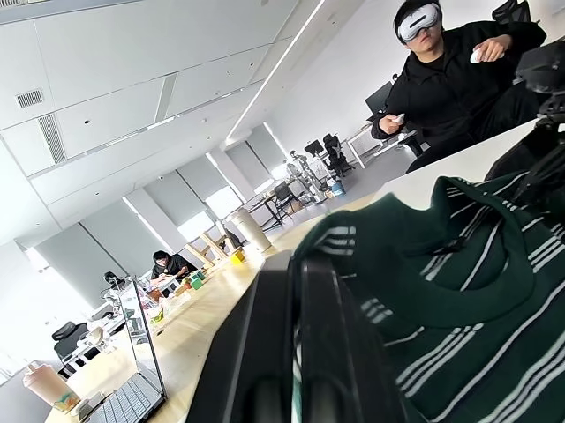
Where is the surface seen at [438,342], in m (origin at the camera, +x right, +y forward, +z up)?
(0.101, 0.181, -0.076)

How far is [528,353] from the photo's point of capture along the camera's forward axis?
17.2 cm

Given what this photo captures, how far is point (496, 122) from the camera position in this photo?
1148 millimetres

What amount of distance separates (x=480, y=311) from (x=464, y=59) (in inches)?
54.15

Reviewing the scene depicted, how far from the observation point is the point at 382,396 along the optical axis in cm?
5.0

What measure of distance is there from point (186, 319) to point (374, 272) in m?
0.863

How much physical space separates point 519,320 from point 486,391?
5.3 centimetres

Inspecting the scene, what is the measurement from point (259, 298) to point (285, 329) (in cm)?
1.1

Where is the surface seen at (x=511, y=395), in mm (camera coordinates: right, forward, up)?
(139, 164, -103)

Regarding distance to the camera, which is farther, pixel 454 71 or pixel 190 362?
pixel 454 71

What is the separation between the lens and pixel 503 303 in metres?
0.186

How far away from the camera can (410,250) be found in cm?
17.1

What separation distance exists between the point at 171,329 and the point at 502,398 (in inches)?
35.20

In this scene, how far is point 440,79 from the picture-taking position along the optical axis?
1186 millimetres

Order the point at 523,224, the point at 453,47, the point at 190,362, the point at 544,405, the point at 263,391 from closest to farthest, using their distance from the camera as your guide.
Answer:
the point at 263,391 < the point at 544,405 < the point at 523,224 < the point at 190,362 < the point at 453,47

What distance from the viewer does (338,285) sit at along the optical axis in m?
0.075

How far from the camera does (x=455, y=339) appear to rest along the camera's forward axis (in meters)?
0.181

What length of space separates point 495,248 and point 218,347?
0.726 ft

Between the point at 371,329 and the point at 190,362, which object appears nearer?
the point at 371,329

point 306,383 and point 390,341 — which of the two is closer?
point 306,383

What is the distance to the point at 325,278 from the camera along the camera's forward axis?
7.7cm

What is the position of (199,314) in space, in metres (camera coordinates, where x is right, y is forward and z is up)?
(-0.280, 0.832, -0.261)

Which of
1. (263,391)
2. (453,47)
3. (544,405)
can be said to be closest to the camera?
(263,391)
